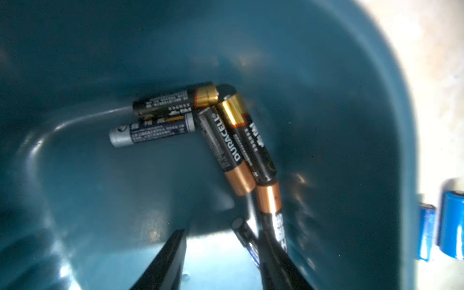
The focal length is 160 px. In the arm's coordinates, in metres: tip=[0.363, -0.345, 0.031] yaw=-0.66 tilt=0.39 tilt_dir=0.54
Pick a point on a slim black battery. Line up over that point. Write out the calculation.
Slim black battery: at (208, 120)
Spot straight below the gripper: (224, 226)
Gap right in the image ≈ -0.010 m
Gap up in the image ≈ 0.065 m
Image right, in the arm's axes = (cos(yaw), sin(yaw)) = (cos(-0.66), sin(-0.66)) = (0.790, -0.613)
Image up, in the arm's axes = (-sin(yaw), cos(yaw)) = (0.613, 0.790)
Move = gap right × image right + gap up × image up = -0.010 × (0.790, -0.613) + 0.065 × (0.613, 0.790) = (0.032, 0.057) m
Goal = tip + move = (0.363, -0.345) + (0.032, 0.057) = (0.395, -0.288) m
Distance to move = √(0.032² + 0.057²) = 0.065 m
Lined up before the move (within 0.02 m)? 0.065 ≥ 0.02, so no
